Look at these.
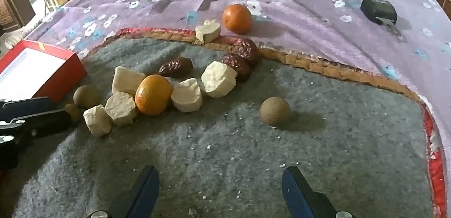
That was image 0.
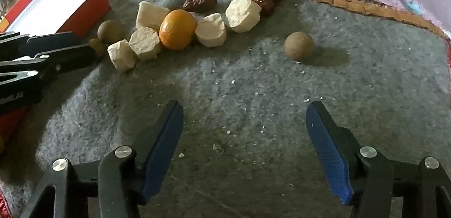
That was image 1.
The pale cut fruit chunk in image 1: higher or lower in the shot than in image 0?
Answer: higher
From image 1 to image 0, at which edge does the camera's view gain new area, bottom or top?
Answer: top
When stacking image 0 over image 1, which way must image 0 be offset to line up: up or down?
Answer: up
